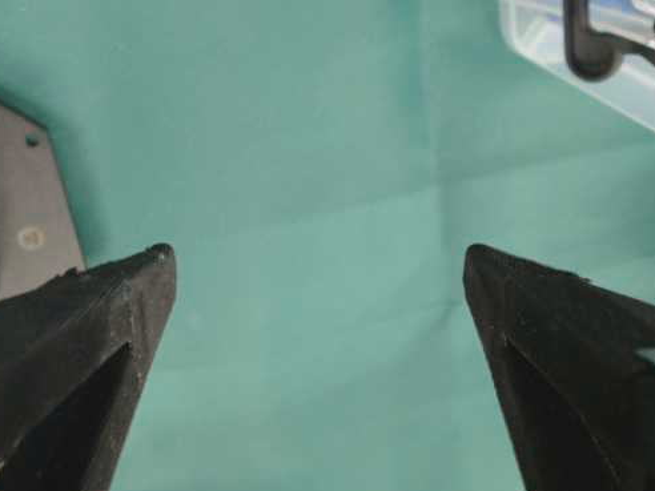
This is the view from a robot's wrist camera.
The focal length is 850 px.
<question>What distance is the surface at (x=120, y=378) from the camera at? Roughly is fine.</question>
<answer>14 cm</answer>
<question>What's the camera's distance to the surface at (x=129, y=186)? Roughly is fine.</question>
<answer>40 cm</answer>
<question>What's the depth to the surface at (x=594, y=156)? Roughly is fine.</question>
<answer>45 cm</answer>
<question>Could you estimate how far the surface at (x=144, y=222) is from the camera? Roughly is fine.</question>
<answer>41 cm</answer>
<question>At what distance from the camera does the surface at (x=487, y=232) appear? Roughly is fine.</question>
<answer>45 cm</answer>
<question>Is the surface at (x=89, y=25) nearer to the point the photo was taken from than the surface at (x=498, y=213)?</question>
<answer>Yep</answer>
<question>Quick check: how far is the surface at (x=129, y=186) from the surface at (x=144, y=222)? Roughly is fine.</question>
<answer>2 cm</answer>
